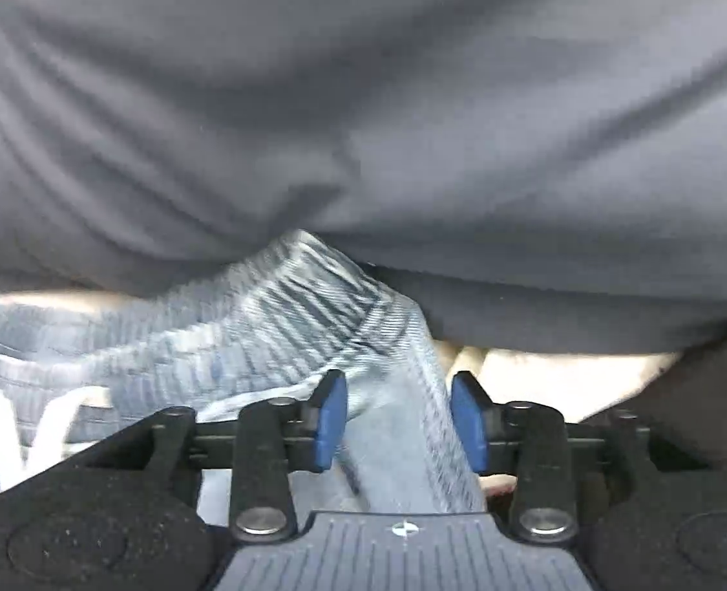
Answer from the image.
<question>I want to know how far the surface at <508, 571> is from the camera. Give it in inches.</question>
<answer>2.0 inches</answer>
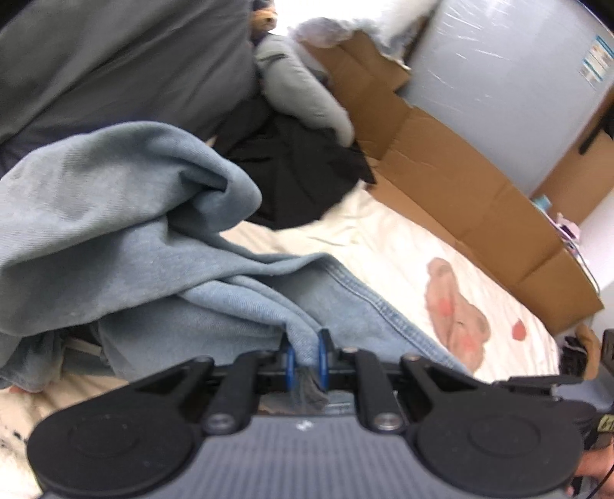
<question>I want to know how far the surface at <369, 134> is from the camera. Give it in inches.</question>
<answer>24.6 inches</answer>
